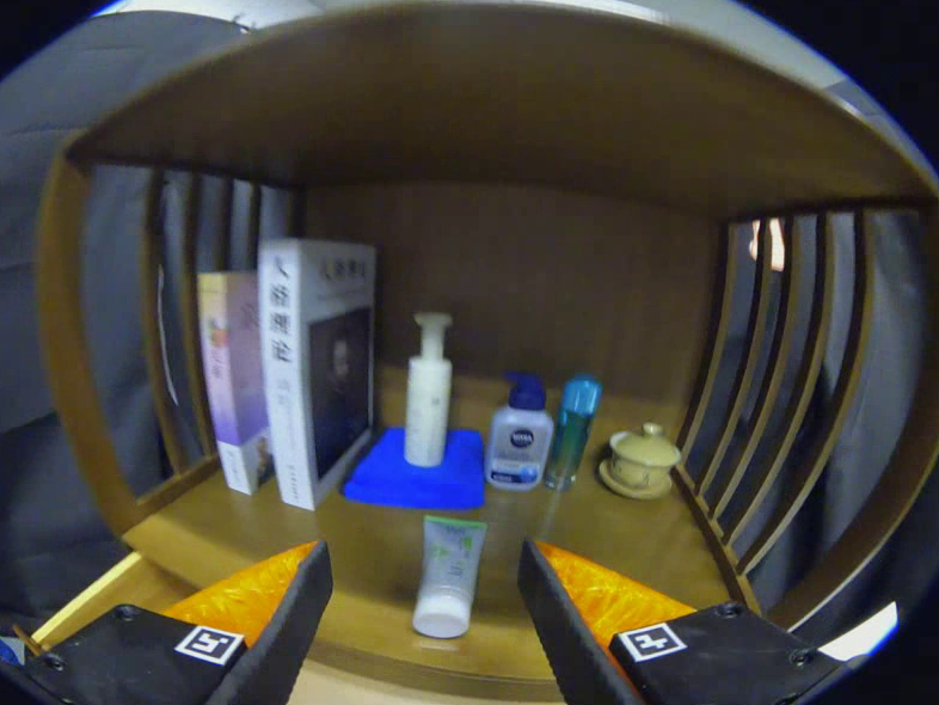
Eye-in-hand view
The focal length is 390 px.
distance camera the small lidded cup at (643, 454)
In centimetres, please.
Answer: About 35.5 centimetres.
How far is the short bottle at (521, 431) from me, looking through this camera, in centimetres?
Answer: I'd estimate 35.7 centimetres.
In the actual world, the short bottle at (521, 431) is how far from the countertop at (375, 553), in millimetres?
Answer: roughly 181 millimetres
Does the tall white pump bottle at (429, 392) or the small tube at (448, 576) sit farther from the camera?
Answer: The tall white pump bottle is further away.
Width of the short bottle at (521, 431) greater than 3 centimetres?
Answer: Yes.
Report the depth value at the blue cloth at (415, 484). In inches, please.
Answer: Maybe 14.2 inches.
